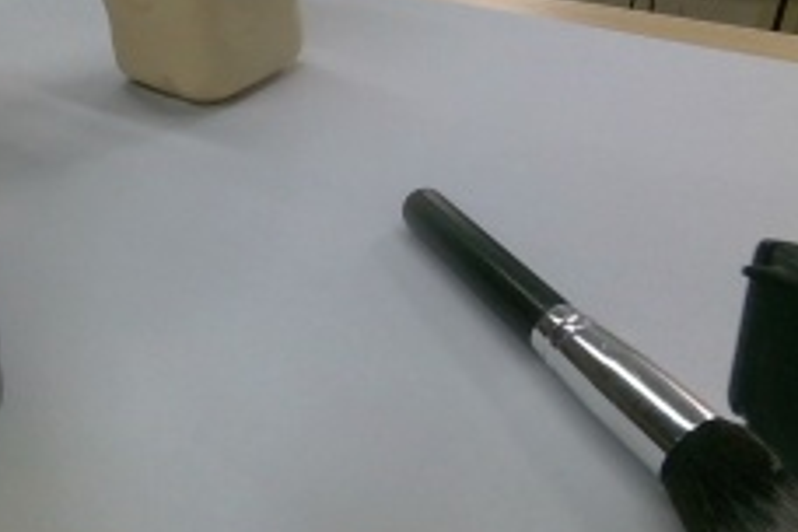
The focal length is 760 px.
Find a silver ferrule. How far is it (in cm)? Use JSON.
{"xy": [635, 397], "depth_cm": 18.5}
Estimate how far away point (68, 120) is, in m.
0.375
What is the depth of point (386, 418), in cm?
20.5
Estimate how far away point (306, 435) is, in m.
0.202
